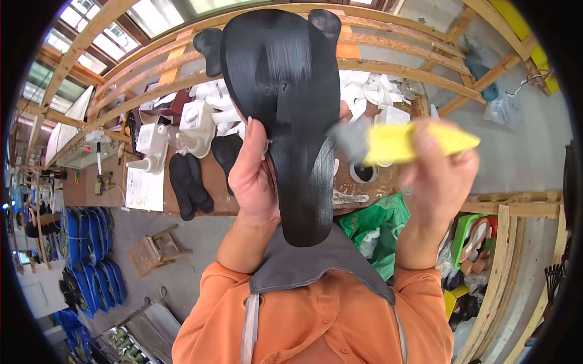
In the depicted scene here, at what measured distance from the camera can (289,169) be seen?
0.532ft

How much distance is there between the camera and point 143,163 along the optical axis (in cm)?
57.1

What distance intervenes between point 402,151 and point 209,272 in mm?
353

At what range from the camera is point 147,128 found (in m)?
0.58

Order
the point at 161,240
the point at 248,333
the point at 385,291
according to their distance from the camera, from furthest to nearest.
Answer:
the point at 161,240, the point at 385,291, the point at 248,333

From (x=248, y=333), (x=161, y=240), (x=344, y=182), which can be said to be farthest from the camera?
(x=161, y=240)

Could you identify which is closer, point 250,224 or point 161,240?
point 250,224

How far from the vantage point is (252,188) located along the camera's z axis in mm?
165

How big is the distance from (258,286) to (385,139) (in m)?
0.24

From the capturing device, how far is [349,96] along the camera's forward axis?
2.094 feet

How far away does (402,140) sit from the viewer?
12.8 centimetres

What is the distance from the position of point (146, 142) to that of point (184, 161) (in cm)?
19.8

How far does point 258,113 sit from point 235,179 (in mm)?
61

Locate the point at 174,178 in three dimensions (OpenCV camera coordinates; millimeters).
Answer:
(-455, -38, 627)

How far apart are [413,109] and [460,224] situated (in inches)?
21.58

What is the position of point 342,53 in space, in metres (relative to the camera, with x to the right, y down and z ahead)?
(0.116, -0.308, 0.336)

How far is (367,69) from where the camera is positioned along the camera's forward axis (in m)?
0.35

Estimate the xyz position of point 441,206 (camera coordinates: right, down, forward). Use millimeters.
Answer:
(135, 16, 128)

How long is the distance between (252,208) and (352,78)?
0.66 m

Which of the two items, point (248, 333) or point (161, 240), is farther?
point (161, 240)

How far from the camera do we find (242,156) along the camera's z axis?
152mm

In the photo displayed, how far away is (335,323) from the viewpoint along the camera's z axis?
7.31 inches
